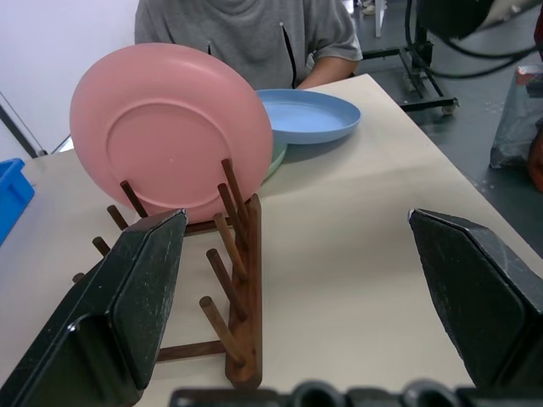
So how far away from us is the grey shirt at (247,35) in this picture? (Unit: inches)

30.4 inches

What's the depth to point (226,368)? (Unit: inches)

9.4 inches

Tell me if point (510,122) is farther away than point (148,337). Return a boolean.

true

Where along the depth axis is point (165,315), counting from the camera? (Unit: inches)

3.2 inches

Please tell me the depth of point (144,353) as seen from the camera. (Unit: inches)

2.8 inches

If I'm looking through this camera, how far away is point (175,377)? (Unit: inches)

9.8 inches

